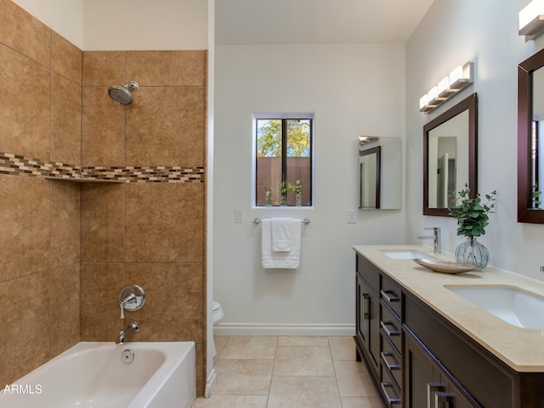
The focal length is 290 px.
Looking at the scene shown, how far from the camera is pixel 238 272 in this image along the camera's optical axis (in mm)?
2571

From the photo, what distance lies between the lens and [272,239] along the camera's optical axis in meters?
2.47

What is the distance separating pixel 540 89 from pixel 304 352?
2.14m

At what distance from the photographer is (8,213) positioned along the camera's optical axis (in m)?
1.29

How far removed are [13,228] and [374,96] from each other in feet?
8.57

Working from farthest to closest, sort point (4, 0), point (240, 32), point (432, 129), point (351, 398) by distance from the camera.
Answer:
point (240, 32)
point (432, 129)
point (351, 398)
point (4, 0)

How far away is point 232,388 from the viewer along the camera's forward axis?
1808 mm

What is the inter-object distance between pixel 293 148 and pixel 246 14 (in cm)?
113

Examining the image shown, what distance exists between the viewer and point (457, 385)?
2.56ft

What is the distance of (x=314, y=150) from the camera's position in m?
2.54

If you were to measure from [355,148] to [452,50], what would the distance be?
0.97 meters

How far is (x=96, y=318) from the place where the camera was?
174 centimetres

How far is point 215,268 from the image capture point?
2580 millimetres

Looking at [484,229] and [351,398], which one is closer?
[484,229]

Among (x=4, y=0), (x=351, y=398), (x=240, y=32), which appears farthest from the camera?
(x=240, y=32)

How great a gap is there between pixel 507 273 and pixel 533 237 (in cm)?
22

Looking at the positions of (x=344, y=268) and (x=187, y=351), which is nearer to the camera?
(x=187, y=351)

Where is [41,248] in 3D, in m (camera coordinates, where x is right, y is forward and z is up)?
(-1.16, 1.46, -0.23)

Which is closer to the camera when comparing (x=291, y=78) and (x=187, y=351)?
(x=187, y=351)

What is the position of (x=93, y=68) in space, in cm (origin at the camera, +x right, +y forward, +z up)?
(-107, 174, 81)

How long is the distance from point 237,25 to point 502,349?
101 inches

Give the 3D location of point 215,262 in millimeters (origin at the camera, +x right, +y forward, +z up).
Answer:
(-505, 2580, -526)

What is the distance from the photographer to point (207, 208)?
1.74 metres
